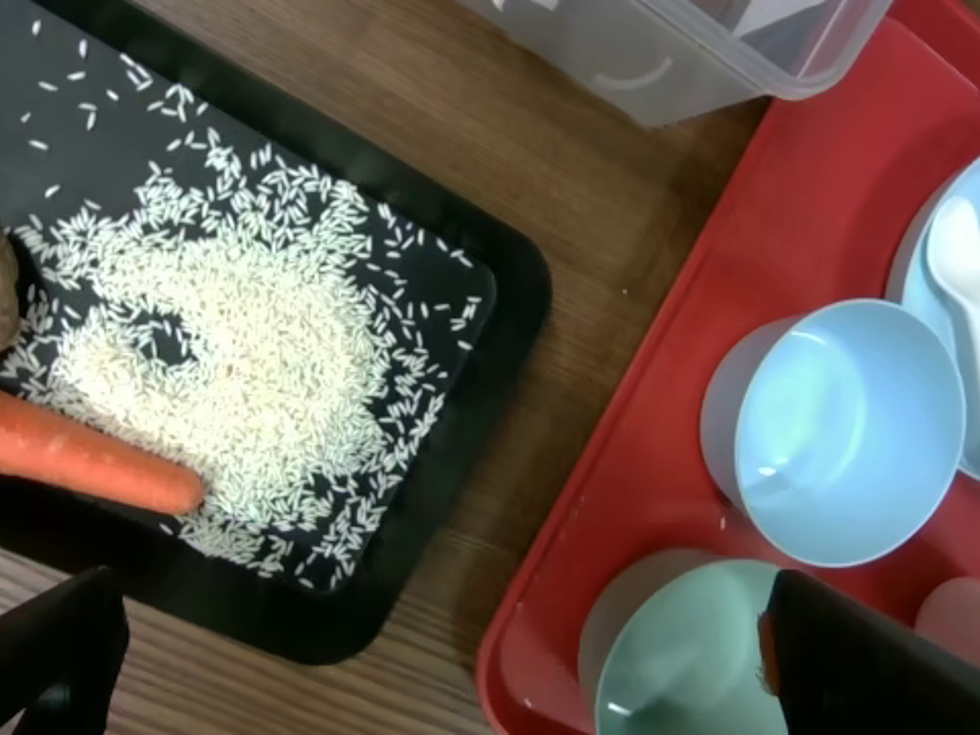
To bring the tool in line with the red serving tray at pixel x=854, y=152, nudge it right.
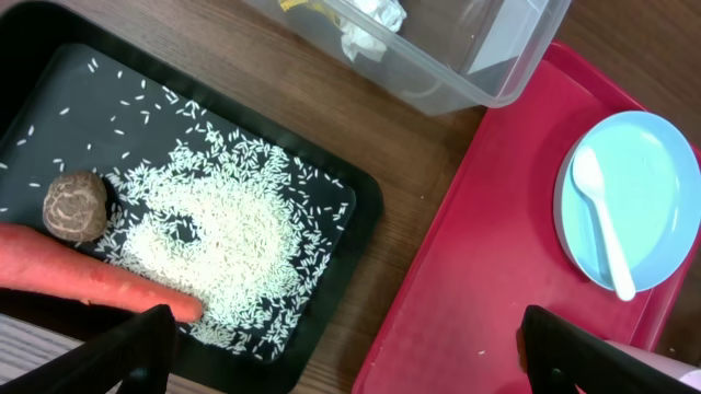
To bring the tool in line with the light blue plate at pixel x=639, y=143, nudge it right.
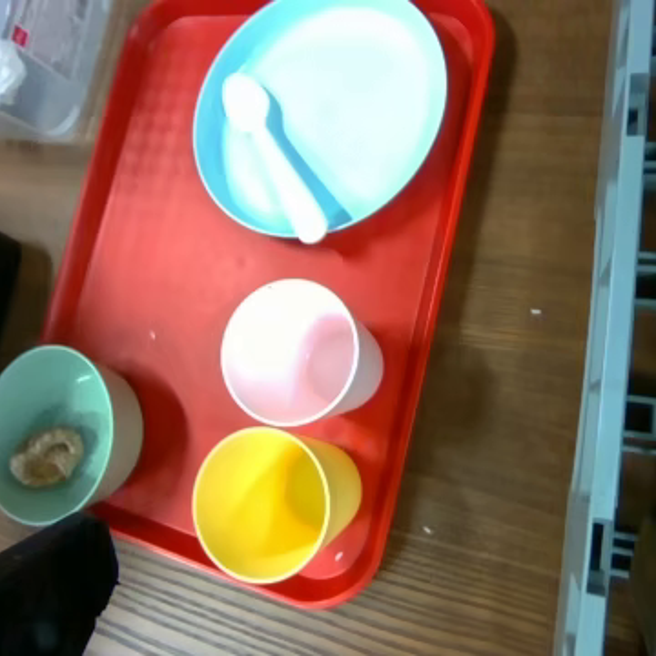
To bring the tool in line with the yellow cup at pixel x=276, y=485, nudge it left.
